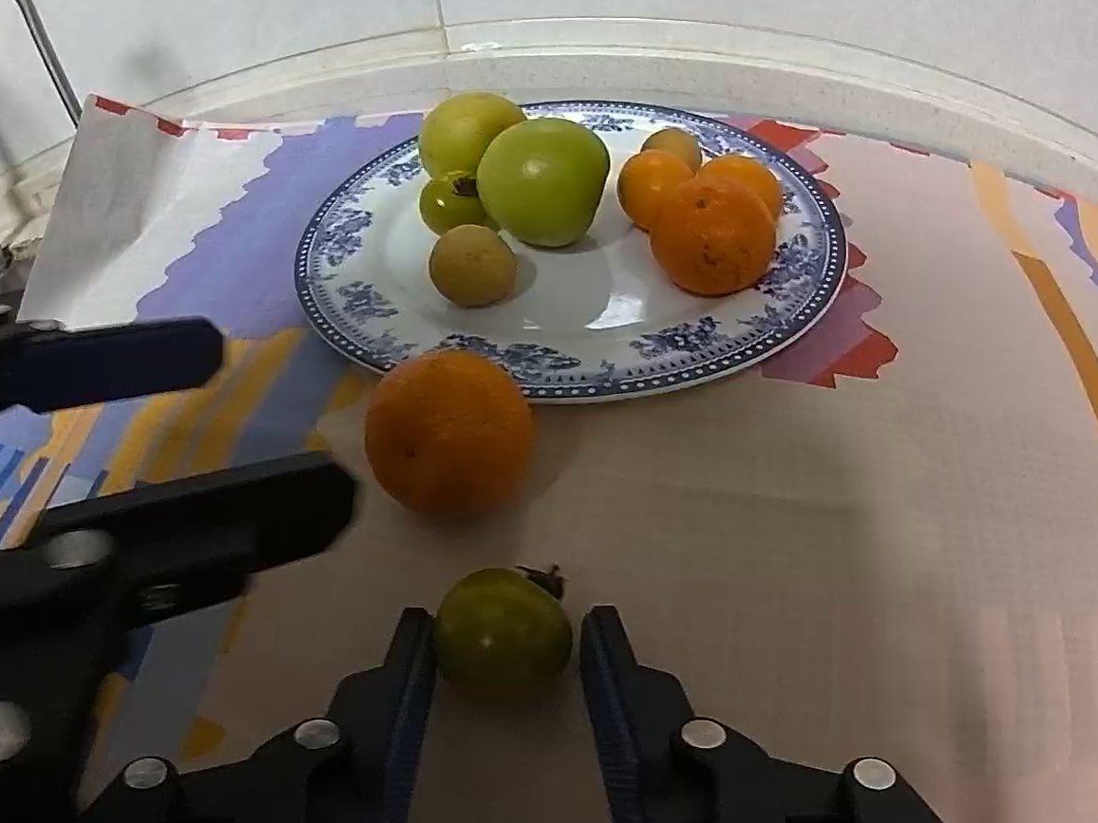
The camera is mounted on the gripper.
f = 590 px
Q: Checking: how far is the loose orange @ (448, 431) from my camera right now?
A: Around 126 millimetres.
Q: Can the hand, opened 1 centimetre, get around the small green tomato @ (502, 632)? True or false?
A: False.
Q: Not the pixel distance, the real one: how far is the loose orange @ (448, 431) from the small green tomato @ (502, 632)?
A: Around 45 millimetres.
